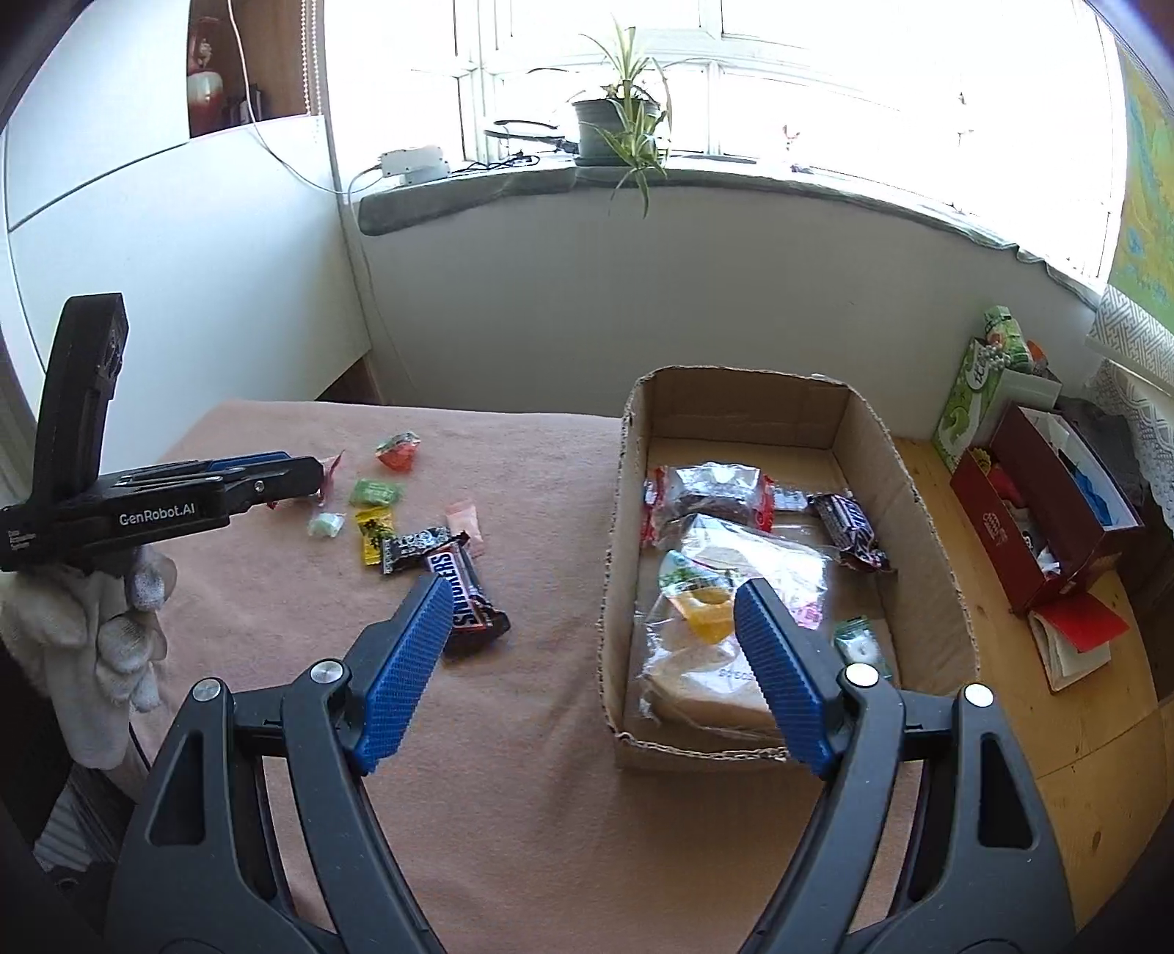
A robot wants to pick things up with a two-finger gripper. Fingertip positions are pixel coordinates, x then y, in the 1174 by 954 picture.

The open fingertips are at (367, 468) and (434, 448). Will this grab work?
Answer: Yes

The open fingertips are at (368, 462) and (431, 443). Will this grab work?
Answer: Yes

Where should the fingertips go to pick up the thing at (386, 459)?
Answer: [[369, 470], [431, 445]]

